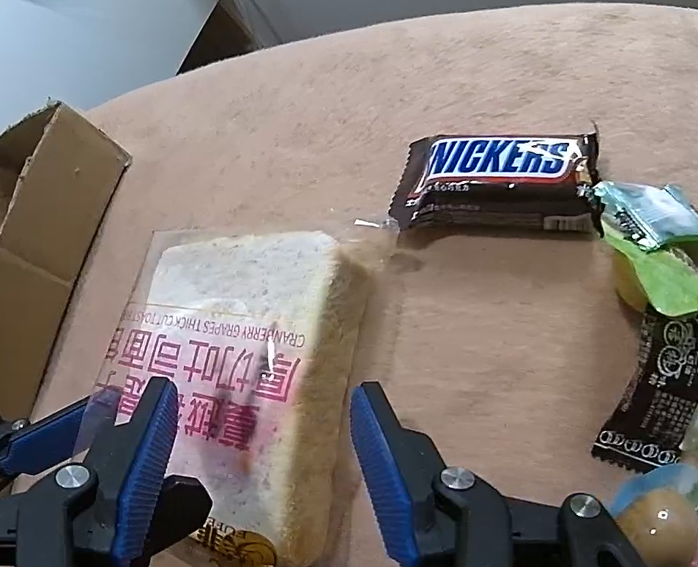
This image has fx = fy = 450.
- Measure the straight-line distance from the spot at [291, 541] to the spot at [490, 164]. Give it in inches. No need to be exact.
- 5in or so.
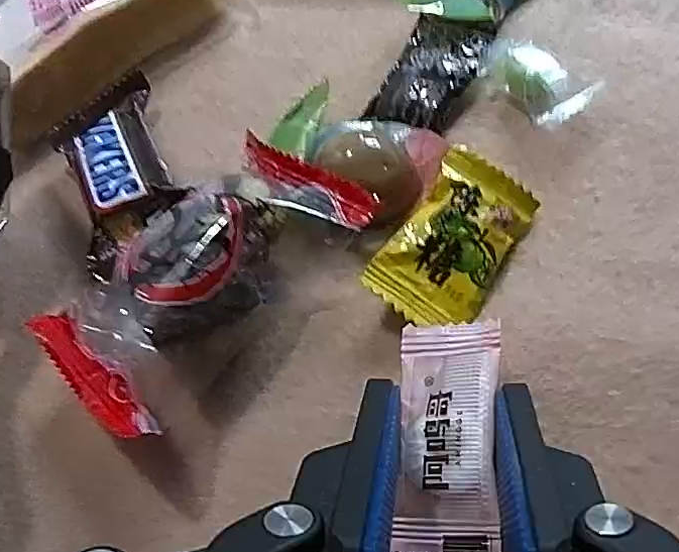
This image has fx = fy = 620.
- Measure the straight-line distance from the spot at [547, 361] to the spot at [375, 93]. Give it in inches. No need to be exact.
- 4in or so.
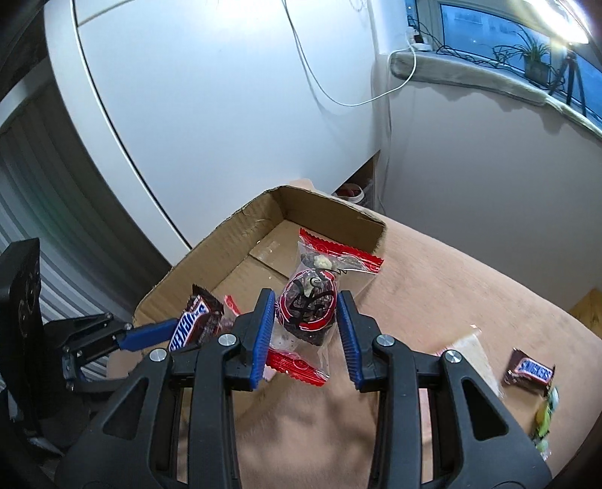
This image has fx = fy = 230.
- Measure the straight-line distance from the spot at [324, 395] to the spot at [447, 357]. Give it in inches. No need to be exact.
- 6in or so.
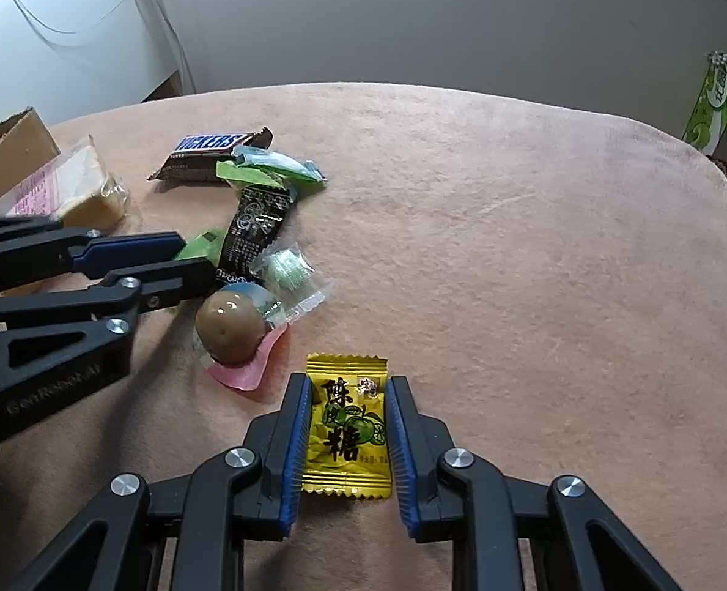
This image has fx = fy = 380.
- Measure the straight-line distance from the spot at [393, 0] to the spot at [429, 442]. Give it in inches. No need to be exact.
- 26in or so.
